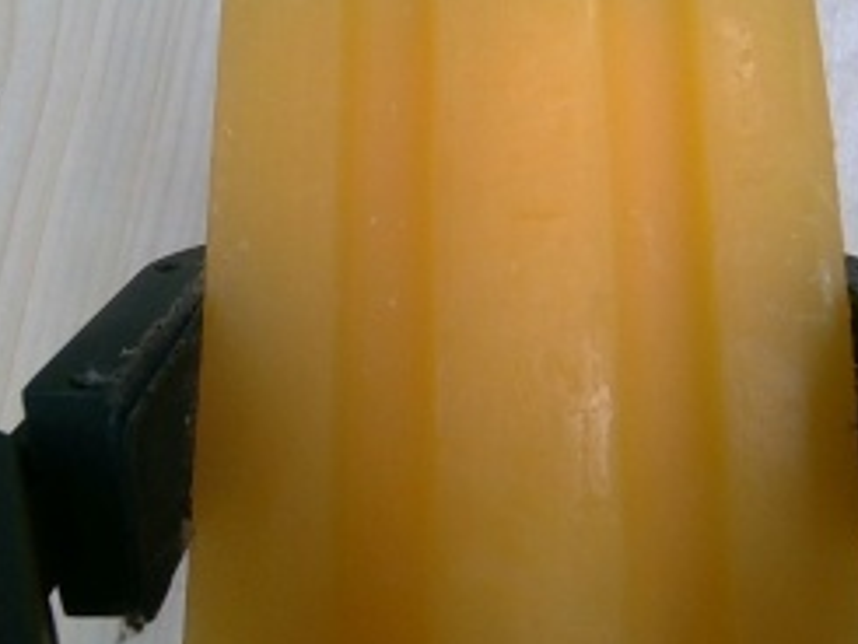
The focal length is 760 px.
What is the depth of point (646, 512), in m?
0.07
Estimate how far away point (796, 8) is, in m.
0.08
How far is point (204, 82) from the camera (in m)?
0.23
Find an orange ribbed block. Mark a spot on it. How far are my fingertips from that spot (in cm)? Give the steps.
Where the fingertips would meet: pixel (506, 292), depth ~ 11.4 cm
Orange ribbed block: pixel (523, 257), depth ~ 7.7 cm
Ahead = object depth - fingertip depth = 7.7 - 11.4 = -3.7 cm
Right of the fingertips ~ -0.1 cm
Down from the fingertips ~ -0.6 cm
Distance = sqrt(ahead**2 + right**2 + down**2) = sqrt((-3.7)**2 + (-0.1)**2 + (-0.6)**2) = 3.7 cm
